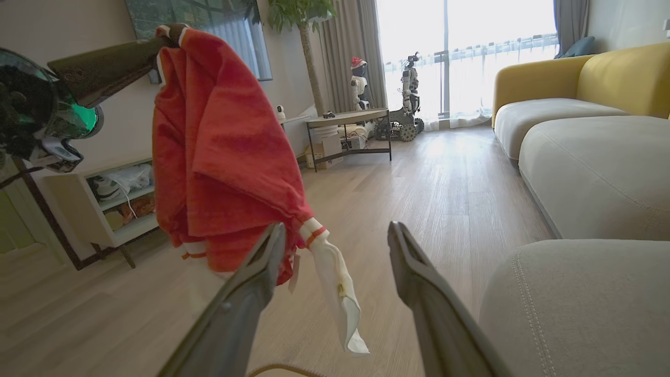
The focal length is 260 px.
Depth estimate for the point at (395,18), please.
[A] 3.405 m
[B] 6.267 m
[A]
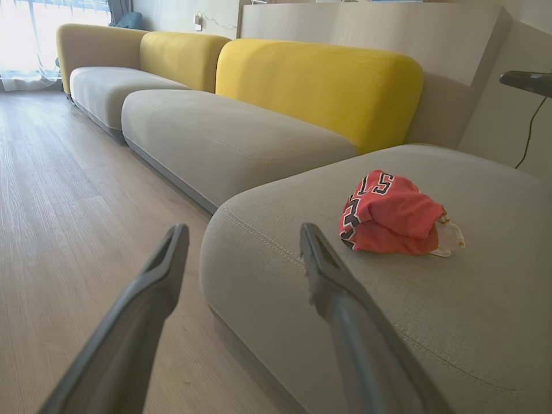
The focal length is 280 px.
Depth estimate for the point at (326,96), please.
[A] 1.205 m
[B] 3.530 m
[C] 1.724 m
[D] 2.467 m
[A]
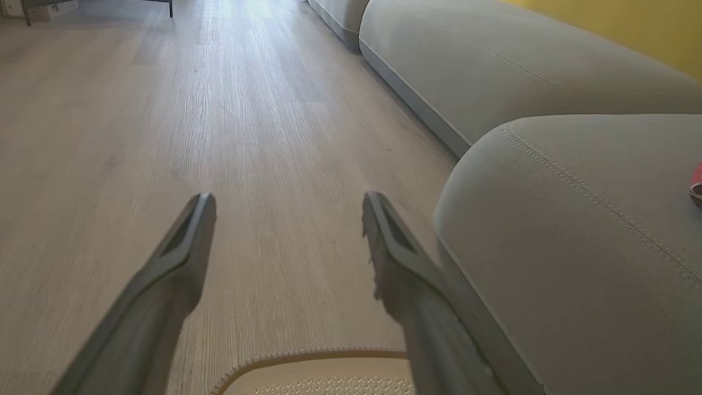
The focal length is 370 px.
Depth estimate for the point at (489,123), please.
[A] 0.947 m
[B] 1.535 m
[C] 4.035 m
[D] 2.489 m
[A]
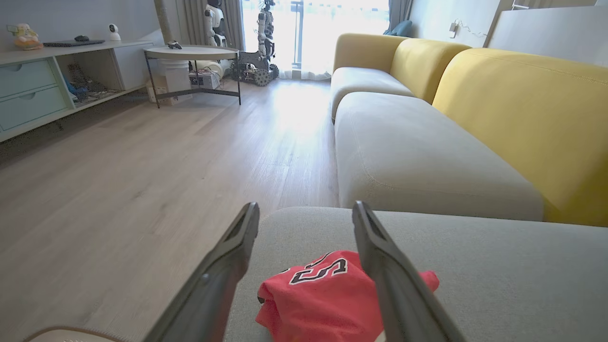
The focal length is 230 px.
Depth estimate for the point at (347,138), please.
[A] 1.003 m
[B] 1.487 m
[A]
